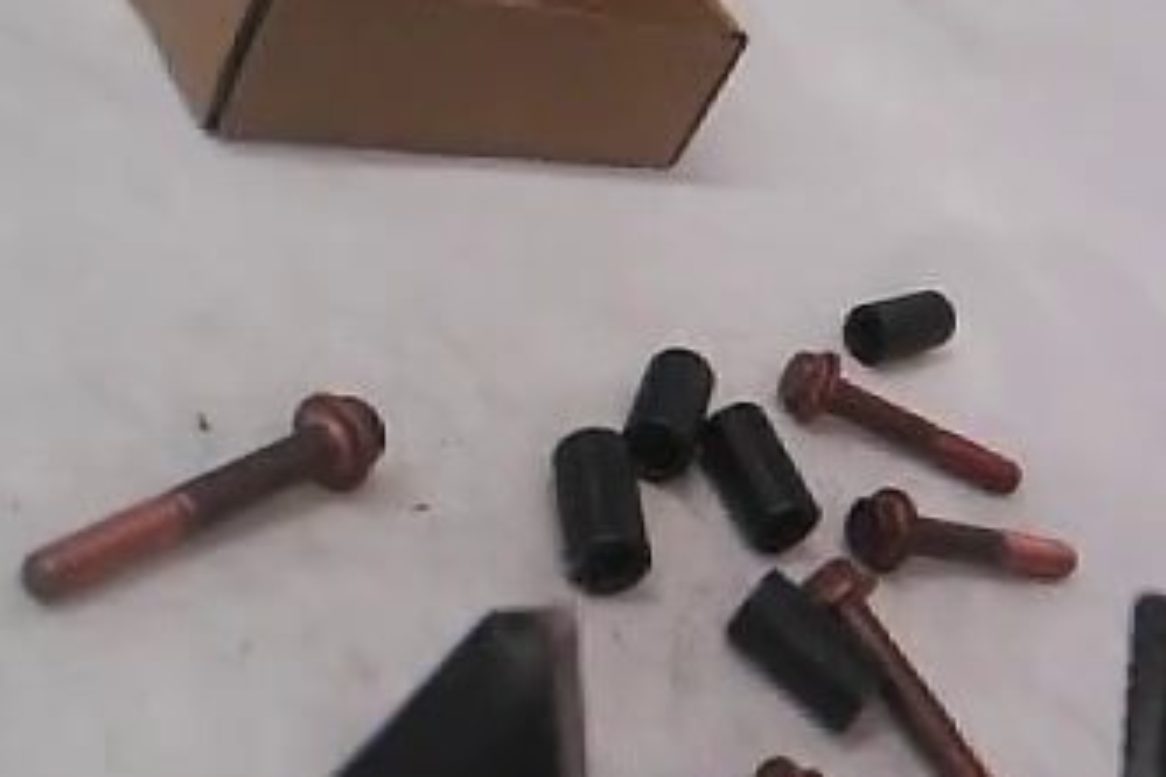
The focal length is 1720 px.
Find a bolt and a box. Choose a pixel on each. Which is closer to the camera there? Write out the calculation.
Bolt: pixel (183, 505), depth: about 30.5 cm
Box: pixel (467, 64), depth: about 43.8 cm
Depths: 30.5 < 43.8
Closer: bolt
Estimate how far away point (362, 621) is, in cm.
31.8
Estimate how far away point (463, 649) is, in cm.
10.9
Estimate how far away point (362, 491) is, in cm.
34.4
